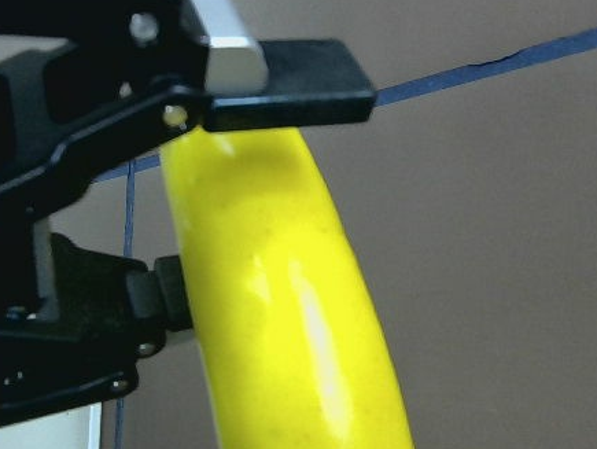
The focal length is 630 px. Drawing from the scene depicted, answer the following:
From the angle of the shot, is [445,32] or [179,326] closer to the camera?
[179,326]

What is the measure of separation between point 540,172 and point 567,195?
0.056ft

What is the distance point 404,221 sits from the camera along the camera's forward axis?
0.35 meters

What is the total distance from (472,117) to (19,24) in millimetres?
270

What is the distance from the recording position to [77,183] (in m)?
0.12

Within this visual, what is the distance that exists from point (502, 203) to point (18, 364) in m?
0.24

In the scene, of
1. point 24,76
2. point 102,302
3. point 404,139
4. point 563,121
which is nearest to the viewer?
point 24,76

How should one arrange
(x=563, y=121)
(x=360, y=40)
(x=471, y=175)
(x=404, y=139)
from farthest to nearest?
(x=360, y=40)
(x=404, y=139)
(x=471, y=175)
(x=563, y=121)

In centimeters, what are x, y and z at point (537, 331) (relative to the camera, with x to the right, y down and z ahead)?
(10.9, 4.9, 29.9)

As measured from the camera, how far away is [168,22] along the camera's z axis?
10.7 cm

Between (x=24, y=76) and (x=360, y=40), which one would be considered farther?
(x=360, y=40)

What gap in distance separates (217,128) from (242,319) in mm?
40

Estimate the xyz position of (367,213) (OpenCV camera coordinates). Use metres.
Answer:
(0.039, -0.006, 0.364)

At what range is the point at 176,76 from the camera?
11.4cm

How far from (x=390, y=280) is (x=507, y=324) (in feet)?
0.22

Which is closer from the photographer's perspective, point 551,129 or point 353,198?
point 551,129

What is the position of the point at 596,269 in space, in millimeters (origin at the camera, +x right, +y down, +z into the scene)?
(131, 20, 287)

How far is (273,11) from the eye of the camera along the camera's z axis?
431 mm

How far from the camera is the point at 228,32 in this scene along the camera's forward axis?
0.11 m

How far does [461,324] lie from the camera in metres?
0.32

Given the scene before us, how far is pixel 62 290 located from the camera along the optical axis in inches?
6.19

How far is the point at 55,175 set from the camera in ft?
0.38

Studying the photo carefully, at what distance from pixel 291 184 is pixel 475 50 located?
22.7cm
